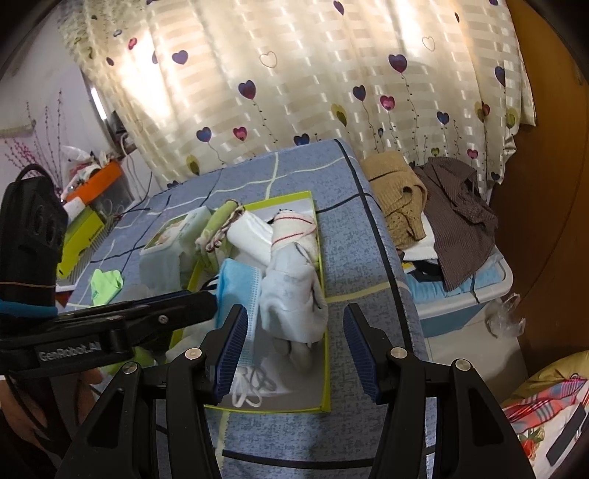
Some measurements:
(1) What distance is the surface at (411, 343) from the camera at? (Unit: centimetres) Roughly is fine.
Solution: The depth is 16 centimetres.
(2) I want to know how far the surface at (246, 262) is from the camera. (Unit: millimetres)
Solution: Somewhere near 294 millimetres.
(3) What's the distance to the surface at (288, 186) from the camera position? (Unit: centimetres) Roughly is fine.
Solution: I'd estimate 42 centimetres.
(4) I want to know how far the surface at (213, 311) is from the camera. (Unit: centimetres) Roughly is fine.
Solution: Depth: 13 centimetres.
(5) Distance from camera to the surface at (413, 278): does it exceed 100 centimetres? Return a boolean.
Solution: false
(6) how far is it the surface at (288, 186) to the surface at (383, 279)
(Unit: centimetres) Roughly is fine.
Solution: The distance is about 27 centimetres.
